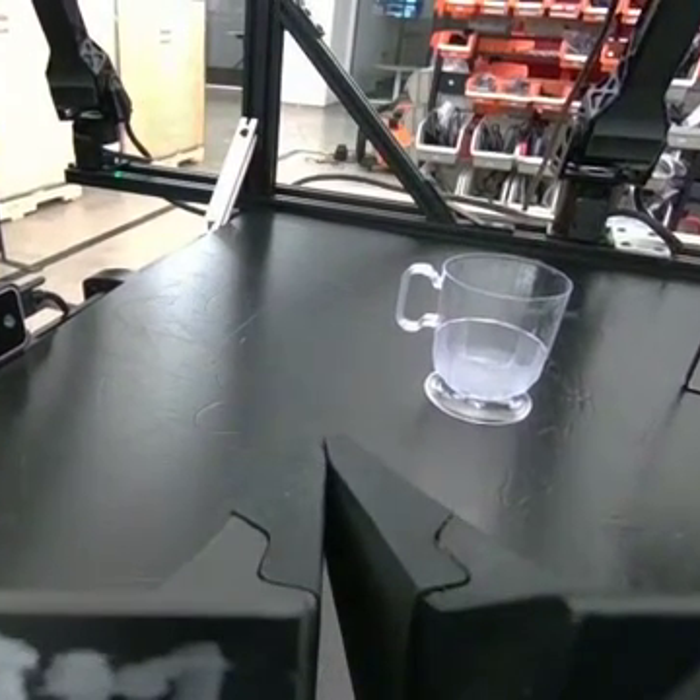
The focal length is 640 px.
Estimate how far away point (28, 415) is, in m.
0.366
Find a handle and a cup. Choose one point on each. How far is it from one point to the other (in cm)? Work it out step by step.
Handle: pixel (420, 271), depth ≈ 38.1 cm
Cup: pixel (502, 298), depth ≈ 34.5 cm
Gap across the image ≈ 4.1 cm
Depth gap = 38.1 − 34.5 = 3.6 cm
Total distance = √(gap across the image² + depth gap²) = √(4.1² + 3.6²) = 5.5 cm
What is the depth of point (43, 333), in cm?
45.0
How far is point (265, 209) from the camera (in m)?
0.739
